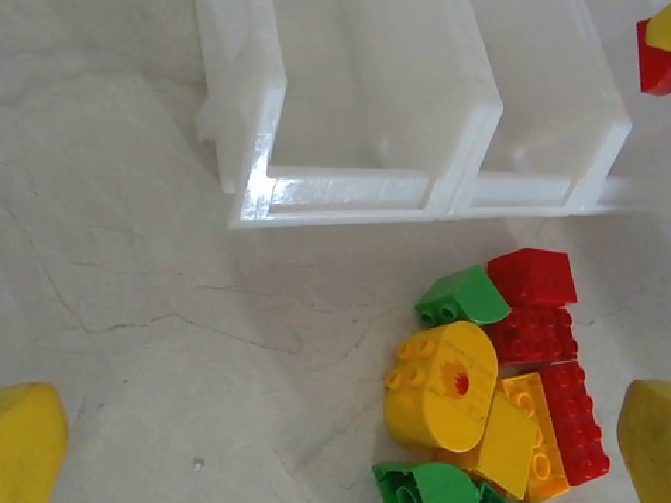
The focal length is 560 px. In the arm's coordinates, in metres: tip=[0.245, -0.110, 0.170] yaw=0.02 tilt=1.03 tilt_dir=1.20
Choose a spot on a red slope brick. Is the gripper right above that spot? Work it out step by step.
Red slope brick: at (532, 276)
Going straight down, the gripper lands at: (122, 450)
Gap right in the image ≈ 0.205 m
Gap up in the image ≈ 0.094 m
Image right, in the arm's axes = (cos(yaw), sin(yaw)) = (cos(0.02), sin(0.02)) = (1.000, 0.020)
Image up, in the arm's axes = (-sin(yaw), cos(yaw)) = (-0.020, 1.000)
Move = gap right × image right + gap up × image up = 0.205 × (1.000, 0.020) + 0.094 × (-0.020, 1.000) = (0.203, 0.098) m
Target = tip + move = (0.245, -0.110) + (0.203, 0.098) = (0.448, -0.012) m
Distance to move = √(0.203² + 0.098²) = 0.225 m
Lined up (within 0.02 m)? 0.225 ≥ 0.02, so no
